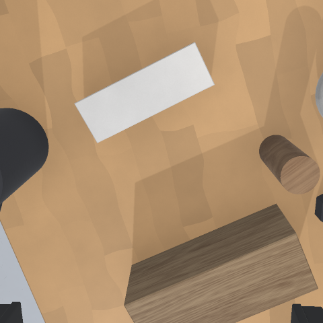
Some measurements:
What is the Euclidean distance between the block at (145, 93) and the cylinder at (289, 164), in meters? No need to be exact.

0.13 meters.

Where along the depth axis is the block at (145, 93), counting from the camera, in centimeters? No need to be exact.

32 centimeters.

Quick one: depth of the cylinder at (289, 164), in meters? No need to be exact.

0.29 meters.

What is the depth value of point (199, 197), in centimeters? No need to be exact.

38 centimeters.

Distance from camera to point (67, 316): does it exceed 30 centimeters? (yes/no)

Yes.

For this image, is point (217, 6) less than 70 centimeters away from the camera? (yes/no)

Yes.

